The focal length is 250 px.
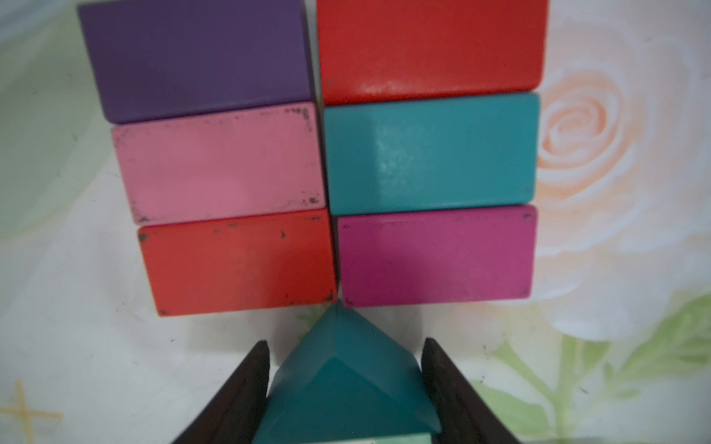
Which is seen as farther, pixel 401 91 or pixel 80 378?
pixel 80 378

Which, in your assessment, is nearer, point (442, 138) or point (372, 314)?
point (442, 138)

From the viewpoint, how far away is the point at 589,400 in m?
0.10

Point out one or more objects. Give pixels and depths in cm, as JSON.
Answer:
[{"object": "teal triangular wooden block", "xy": [346, 384], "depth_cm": 7.0}, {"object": "six-block painted rectangle", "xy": [218, 165], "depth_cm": 7.7}]

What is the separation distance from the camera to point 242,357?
10.4cm

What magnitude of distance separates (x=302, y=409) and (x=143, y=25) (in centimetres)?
11.4

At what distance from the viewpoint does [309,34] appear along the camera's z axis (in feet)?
0.27

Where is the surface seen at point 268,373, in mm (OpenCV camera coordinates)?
(-25, 46, 77)

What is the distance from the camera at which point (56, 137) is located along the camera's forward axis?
0.09 metres

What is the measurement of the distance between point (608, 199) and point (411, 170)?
0.08m

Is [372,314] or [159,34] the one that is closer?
[159,34]

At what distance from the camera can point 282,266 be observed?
8.2 cm

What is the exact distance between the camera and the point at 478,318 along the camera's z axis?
0.10 m

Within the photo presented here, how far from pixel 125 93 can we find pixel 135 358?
99mm

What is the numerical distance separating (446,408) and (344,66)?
0.298 feet

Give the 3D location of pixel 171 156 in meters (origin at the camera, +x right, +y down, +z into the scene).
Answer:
(-0.054, -0.017, 0.077)

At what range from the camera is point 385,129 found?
74mm

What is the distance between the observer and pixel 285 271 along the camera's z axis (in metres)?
0.08
